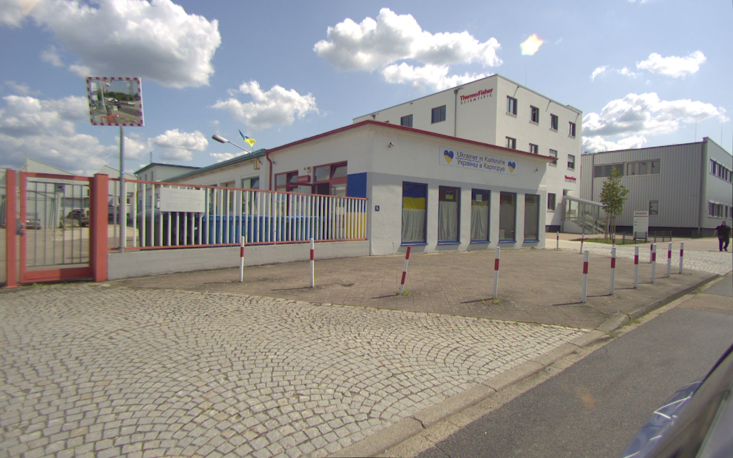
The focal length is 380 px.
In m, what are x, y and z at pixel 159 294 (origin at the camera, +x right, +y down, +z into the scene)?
(-3.50, 1.16, 6.57)

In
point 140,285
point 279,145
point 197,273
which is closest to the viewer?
point 140,285

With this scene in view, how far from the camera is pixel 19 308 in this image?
5.44 m

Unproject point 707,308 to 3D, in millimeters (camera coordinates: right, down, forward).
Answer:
(6370, 1484, 6969)

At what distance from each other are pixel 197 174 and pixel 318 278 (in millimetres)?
24662

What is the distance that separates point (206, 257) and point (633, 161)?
54821mm

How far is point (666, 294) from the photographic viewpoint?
761cm

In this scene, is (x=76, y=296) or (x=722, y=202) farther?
(x=722, y=202)

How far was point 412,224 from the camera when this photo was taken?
14.6 m

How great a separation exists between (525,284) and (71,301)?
331 inches

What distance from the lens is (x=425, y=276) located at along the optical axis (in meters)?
8.94

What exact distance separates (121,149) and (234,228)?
302cm

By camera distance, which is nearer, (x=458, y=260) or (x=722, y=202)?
(x=458, y=260)

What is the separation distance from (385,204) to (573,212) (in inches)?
1371

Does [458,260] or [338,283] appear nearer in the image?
[338,283]

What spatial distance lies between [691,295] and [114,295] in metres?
11.6

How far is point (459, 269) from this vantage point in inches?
403

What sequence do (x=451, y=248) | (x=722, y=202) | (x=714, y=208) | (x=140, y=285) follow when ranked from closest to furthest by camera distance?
(x=140, y=285), (x=451, y=248), (x=714, y=208), (x=722, y=202)

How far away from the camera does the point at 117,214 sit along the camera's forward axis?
7.64 meters

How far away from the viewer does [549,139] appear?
1532 inches

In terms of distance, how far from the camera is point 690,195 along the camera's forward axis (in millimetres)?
43324

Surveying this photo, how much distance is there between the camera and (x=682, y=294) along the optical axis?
8223 mm

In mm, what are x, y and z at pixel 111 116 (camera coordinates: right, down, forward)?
(-5000, -2071, 7565)
